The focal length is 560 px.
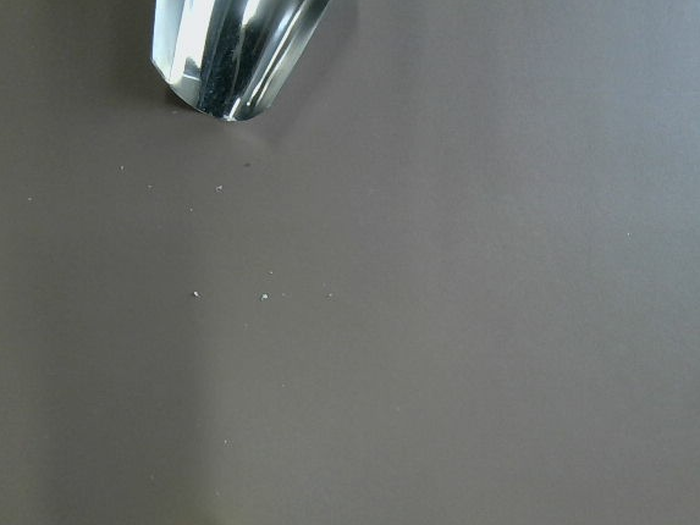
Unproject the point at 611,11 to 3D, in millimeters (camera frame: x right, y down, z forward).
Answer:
(157, -151, 336)

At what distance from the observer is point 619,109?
33.8 cm

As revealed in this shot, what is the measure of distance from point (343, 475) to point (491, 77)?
0.251 meters

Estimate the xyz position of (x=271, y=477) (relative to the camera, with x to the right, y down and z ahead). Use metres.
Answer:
(-0.046, 0.126, 0.333)

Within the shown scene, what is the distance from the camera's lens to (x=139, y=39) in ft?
1.041

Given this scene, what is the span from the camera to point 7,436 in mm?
322

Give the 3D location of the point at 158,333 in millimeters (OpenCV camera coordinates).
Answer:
(-110, 41, 325)

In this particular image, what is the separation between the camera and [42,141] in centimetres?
31.6

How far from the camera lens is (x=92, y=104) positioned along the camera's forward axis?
317 mm

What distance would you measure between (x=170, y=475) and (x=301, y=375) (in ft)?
0.310

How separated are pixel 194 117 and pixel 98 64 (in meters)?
0.061

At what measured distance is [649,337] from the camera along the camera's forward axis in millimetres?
345

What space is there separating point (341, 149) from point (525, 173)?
0.111 meters

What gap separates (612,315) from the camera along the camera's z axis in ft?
1.127

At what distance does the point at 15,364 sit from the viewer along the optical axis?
320mm

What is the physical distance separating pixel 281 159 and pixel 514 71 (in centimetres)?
14.8

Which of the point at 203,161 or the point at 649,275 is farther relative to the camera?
the point at 649,275

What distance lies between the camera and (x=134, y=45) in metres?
0.317

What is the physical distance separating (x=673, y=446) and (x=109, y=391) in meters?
0.341
